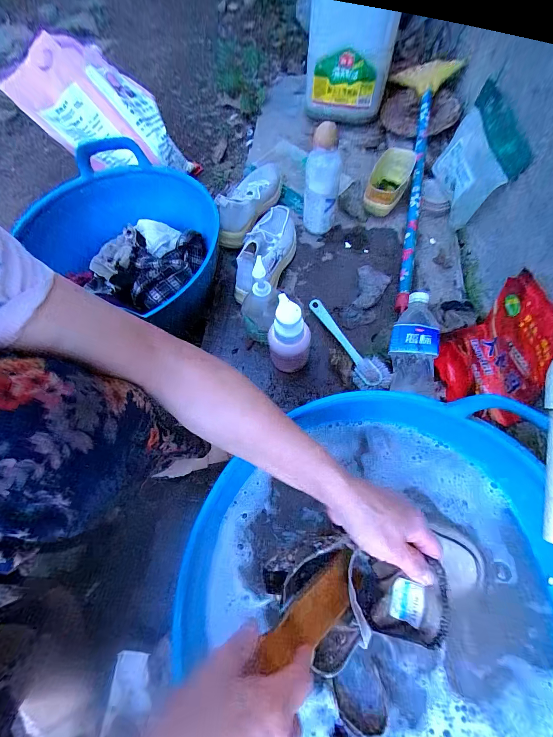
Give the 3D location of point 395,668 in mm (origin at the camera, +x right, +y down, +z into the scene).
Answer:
(116, 294, 293)

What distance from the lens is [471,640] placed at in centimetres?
29.5

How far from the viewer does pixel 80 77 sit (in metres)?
0.666

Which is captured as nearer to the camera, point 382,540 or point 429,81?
point 382,540

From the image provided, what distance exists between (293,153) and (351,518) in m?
0.838

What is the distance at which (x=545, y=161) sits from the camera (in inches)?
18.32

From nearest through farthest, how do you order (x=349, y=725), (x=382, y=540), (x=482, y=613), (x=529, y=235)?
(x=382, y=540) → (x=349, y=725) → (x=482, y=613) → (x=529, y=235)

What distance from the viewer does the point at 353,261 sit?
24.93 inches

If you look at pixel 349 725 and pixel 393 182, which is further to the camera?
pixel 393 182

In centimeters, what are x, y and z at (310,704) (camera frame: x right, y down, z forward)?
(3.2, 31.8, 28.2)

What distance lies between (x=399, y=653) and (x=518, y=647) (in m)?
0.117

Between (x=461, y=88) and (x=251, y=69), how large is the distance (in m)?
0.606

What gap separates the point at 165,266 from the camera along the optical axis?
0.551 m

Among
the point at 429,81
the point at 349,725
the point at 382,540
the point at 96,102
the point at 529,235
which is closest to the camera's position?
the point at 382,540

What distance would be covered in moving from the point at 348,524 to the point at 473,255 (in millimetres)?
622

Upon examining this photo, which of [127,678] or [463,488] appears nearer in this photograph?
[463,488]

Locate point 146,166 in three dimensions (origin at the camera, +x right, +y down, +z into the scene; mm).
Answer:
(-267, -414, 611)

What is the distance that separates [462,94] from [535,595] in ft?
3.290

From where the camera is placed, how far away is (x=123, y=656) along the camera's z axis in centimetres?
40.4

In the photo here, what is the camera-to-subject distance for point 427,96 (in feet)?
2.375

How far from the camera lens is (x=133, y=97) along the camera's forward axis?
732 mm

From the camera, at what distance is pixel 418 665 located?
29.1cm

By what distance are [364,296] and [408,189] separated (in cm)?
26.9
